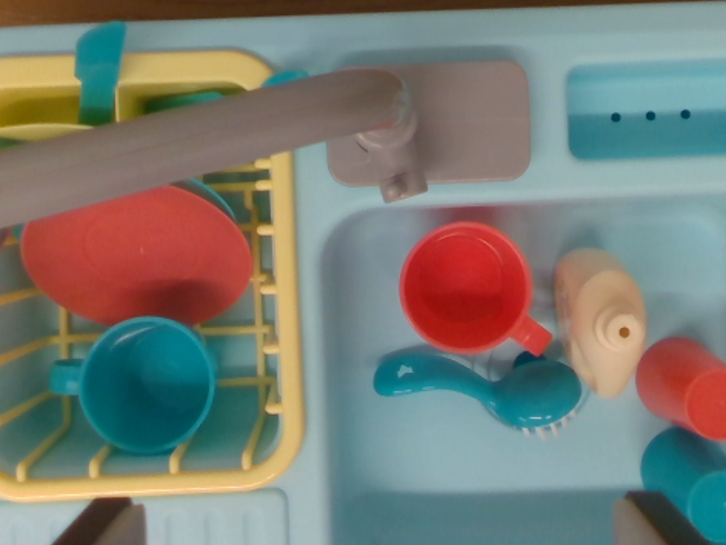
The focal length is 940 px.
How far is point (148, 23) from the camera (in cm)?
39.6
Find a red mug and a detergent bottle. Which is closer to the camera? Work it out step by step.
Red mug: at (466, 287), depth ≈ 45.7 cm
Detergent bottle: at (600, 319), depth ≈ 37.0 cm
Depths: 37.0 < 45.7
Closer: detergent bottle
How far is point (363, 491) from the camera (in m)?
0.458
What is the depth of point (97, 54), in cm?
36.7
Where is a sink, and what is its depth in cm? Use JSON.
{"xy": [360, 277], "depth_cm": 45.4}
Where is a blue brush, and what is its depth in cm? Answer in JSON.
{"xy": [486, 385], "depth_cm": 44.1}
